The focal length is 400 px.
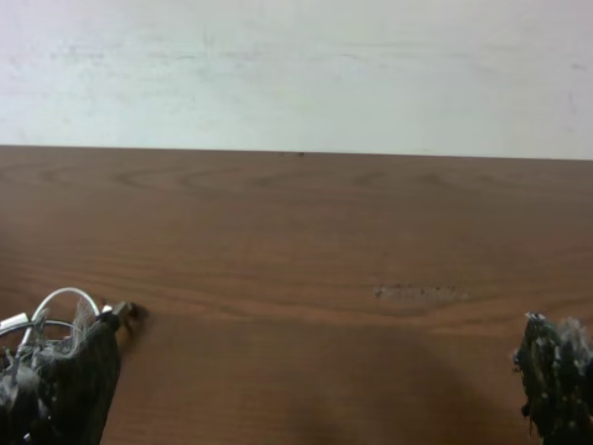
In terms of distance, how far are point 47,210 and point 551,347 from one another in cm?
54.3

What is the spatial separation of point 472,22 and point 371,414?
0.479 metres

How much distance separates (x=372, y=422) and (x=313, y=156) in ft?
1.366

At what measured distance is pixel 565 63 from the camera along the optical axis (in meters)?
0.508

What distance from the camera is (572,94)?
0.526m

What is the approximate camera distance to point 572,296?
0.337m

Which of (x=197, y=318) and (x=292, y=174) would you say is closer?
(x=197, y=318)

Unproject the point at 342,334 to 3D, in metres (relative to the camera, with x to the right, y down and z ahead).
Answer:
(0.037, 0.087, 0.312)

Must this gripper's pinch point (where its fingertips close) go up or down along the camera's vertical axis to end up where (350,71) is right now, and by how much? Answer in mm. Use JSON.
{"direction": "up", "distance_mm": 241}

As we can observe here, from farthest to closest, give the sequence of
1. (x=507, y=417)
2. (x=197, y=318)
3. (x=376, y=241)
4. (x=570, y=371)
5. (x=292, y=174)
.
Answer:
(x=292, y=174) → (x=376, y=241) → (x=197, y=318) → (x=507, y=417) → (x=570, y=371)

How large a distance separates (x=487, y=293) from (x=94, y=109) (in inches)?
23.55

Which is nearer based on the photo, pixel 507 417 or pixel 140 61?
pixel 507 417

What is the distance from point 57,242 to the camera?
0.433 m

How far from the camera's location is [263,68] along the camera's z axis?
556 mm

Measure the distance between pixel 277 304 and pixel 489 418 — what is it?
17.6cm

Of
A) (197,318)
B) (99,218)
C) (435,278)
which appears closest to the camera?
(197,318)

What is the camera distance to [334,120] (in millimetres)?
579

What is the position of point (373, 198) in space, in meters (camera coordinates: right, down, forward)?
(0.095, -0.030, 0.491)

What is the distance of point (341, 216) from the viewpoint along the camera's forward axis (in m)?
0.457

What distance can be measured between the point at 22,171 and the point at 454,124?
62.2 centimetres

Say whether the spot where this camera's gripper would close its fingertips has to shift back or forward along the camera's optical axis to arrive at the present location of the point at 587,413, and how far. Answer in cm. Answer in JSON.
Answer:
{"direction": "back", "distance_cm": 2.2}

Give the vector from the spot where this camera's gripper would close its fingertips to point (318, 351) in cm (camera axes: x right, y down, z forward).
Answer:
(1.3, 6.2, 20.5)

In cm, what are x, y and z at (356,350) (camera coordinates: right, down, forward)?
(4.5, 9.6, 29.9)

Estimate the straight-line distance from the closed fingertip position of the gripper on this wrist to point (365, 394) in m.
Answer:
0.197

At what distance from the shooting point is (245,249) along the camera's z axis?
41.2 centimetres

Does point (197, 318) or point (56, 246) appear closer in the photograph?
point (197, 318)

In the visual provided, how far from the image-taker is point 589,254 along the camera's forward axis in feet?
1.262
